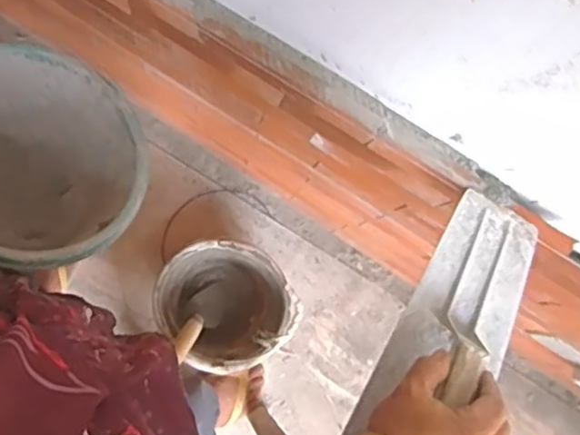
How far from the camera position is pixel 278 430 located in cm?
134.2

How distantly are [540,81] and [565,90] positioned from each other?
0.018m

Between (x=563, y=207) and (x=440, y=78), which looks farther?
(x=563, y=207)

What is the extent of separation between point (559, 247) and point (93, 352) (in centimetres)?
50.1

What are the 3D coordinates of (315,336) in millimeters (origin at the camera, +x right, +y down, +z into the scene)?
(43, 243, 1405)

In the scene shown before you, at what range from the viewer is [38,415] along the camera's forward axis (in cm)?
34.6

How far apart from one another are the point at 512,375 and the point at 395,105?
3.141 feet

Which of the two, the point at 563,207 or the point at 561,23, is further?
the point at 563,207

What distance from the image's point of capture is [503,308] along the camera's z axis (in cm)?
67.0

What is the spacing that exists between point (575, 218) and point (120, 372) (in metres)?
0.497

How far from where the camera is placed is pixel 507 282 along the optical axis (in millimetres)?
681

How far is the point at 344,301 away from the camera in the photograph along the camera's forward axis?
1.411 meters

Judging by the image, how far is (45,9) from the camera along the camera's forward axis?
3.471 ft

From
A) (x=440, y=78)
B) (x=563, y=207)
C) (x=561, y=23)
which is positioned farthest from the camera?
(x=563, y=207)

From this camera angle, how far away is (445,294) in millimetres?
661

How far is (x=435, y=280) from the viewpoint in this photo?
66.5 cm

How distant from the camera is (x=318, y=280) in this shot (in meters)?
1.419

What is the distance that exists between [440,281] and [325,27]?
0.277 meters

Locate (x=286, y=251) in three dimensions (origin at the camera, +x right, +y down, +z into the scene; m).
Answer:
(-0.015, 0.067, 1.428)

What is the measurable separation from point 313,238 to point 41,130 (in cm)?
76.8

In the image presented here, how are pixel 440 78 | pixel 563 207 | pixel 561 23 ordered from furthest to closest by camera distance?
pixel 563 207
pixel 440 78
pixel 561 23

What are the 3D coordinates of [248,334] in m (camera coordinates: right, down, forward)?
(-0.091, 0.227, 1.306)
